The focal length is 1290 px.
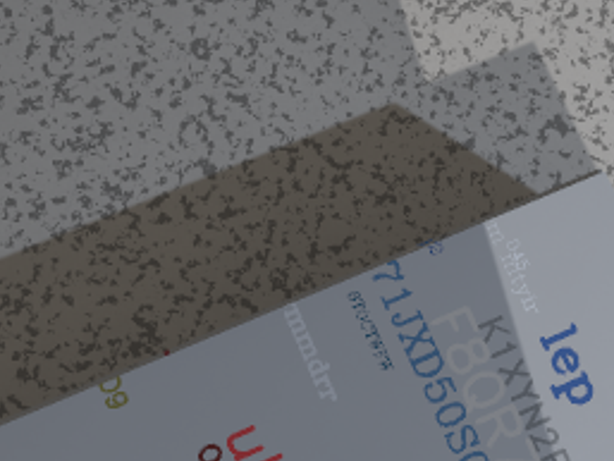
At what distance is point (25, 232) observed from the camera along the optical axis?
0.236 meters

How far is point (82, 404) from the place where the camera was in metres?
0.200

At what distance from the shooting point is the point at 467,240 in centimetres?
20.8

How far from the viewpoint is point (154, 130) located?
0.791ft

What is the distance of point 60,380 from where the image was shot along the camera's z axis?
229 mm

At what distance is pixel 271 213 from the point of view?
0.237 metres

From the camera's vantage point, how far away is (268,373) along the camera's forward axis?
0.662 feet

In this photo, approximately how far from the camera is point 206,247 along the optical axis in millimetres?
236

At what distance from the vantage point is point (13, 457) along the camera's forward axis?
19.8cm
